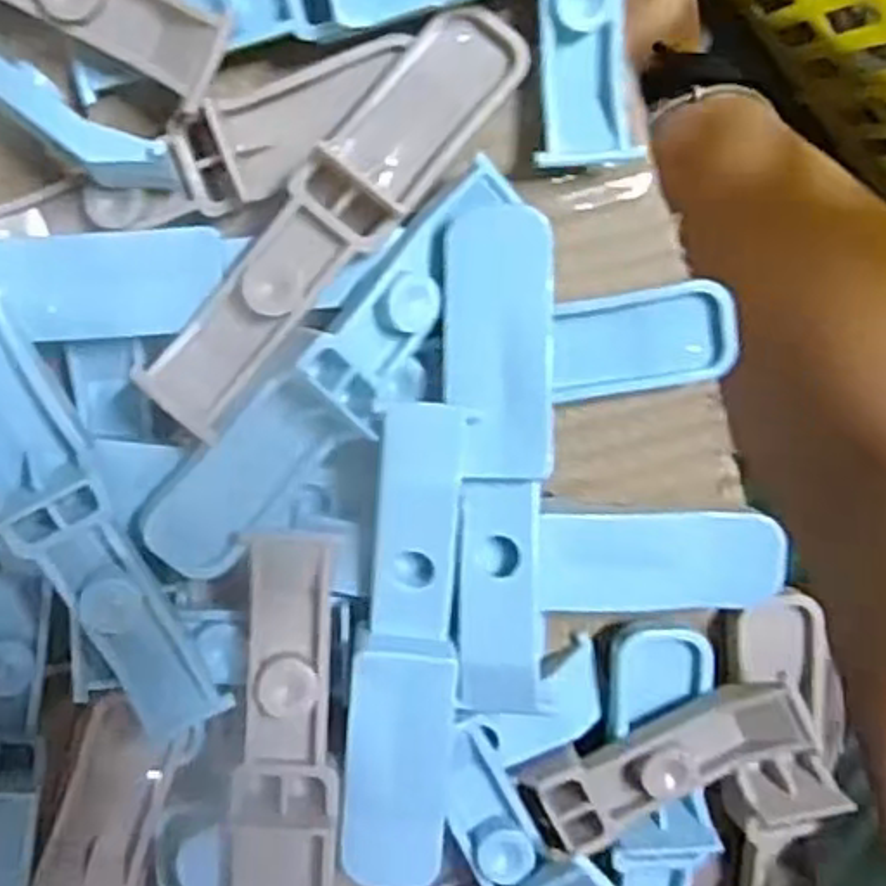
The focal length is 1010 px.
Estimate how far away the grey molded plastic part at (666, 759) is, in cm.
21.2
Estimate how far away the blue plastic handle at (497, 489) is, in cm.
19.5
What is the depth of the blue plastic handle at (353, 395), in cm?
19.9
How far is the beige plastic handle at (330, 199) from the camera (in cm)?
19.5
